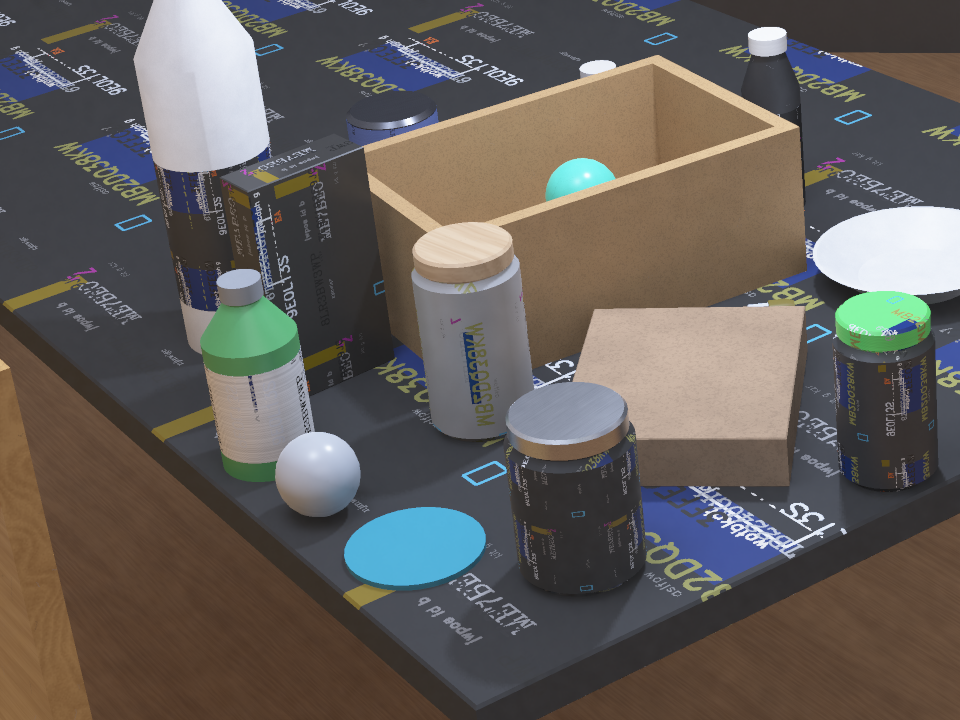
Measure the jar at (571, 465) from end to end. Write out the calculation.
Real size ≈ 13.1 cm
Edge pixels: (563, 383), (586, 595)
Size in the image = √((586 - 563)² + (595 - 383)²) = 213 px
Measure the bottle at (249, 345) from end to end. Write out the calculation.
Real size ≈ 14.8 cm
Edge pixels: (236, 270), (274, 480)
Size in the image = √((274 - 236)² + (480 - 270)²) = 213 px
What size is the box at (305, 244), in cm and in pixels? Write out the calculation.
Real size ≈ 17.8 cm
Edge pixels: (289, 151), (331, 386)
Size in the image = √((331 - 289)² + (386 - 151)²) = 239 px
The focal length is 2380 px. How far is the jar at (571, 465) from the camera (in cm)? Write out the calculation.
Distance from the camera = focal length × real size / size in the image = 2380 × 13.1 / 213 = 146.4 cm
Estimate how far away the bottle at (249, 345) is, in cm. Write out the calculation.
Distance from the camera = focal length × real size / size in the image = 2380 × 14.8 / 213 = 165.4 cm
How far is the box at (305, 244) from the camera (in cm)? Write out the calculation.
Distance from the camera = focal length × real size / size in the image = 2380 × 17.8 / 239 = 177.3 cm
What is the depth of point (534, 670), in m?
1.414
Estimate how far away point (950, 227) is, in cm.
183.5
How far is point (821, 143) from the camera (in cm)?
203.9
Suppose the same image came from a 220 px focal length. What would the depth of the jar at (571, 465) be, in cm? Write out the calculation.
Distance from the camera = focal length × real size / size in the image = 220 × 13.1 / 213 = 13.5 cm
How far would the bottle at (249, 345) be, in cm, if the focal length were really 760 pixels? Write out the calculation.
Distance from the camera = focal length × real size / size in the image = 760 × 14.8 / 213 = 52.8 cm
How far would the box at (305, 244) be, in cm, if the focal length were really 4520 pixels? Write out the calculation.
Distance from the camera = focal length × real size / size in the image = 4520 × 17.8 / 239 = 336.6 cm
